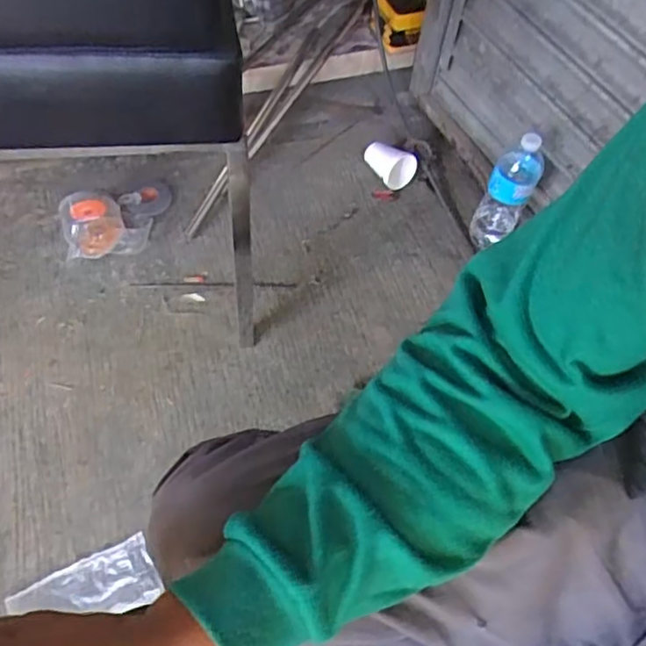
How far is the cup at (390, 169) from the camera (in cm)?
128.0
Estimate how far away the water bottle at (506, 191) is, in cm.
113.5
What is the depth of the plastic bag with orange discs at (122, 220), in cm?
114.4
